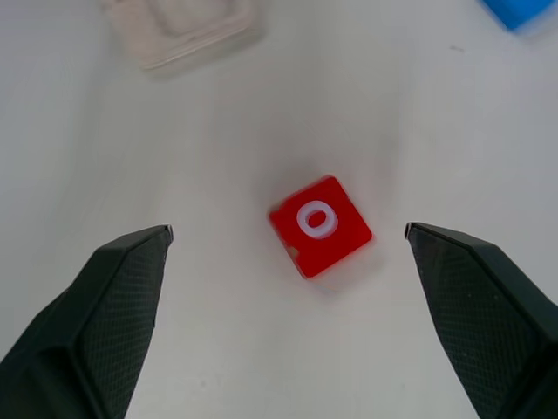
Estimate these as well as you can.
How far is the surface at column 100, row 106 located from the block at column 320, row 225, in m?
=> About 0.128 m apart.
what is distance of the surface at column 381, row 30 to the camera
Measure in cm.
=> I'd estimate 18.0 cm.
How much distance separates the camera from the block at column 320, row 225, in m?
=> 0.137 m or so.
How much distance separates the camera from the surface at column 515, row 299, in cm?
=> The camera is 6.2 cm from the surface at column 515, row 299.
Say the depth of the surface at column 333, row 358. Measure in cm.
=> I'd say 14.5 cm.
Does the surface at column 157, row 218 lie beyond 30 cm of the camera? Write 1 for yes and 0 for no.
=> 0
